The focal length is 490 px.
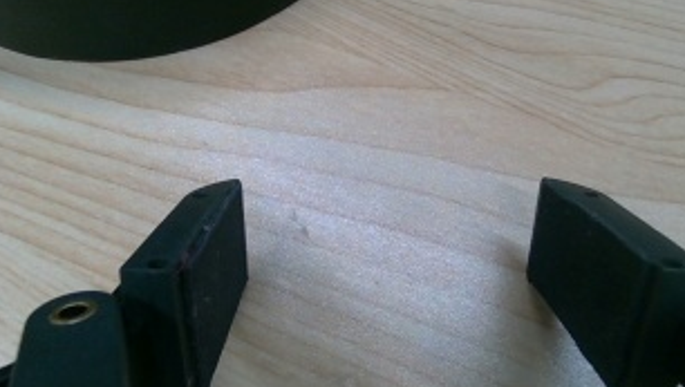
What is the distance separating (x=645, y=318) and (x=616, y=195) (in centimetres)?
5.8

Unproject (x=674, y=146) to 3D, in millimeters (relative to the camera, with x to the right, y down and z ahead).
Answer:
(83, -12, 119)

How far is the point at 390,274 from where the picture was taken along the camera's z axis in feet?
0.346

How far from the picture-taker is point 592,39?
0.138 metres

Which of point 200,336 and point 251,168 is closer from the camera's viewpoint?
point 200,336

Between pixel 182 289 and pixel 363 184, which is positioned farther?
pixel 363 184

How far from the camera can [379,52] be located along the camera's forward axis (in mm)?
137

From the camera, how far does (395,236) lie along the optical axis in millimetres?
110

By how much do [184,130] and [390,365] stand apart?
0.252 feet

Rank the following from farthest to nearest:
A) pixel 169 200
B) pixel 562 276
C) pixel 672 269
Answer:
1. pixel 169 200
2. pixel 562 276
3. pixel 672 269

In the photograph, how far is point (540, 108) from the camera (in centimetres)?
12.6

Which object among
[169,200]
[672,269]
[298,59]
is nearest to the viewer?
[672,269]

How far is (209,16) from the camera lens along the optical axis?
5.23 inches

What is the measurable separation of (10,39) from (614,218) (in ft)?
0.510

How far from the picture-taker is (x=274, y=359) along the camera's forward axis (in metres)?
0.097

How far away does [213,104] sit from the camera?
0.130m

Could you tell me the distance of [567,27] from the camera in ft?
0.460

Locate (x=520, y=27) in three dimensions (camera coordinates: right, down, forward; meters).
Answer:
(0.052, -0.048, 0.141)

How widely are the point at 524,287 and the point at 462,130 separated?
0.042 meters

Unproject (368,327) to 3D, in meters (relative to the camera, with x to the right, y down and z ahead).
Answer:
(0.005, 0.028, 0.100)

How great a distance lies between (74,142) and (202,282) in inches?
3.07

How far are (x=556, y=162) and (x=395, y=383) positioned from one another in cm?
6.6

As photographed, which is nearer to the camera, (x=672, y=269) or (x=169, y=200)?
(x=672, y=269)
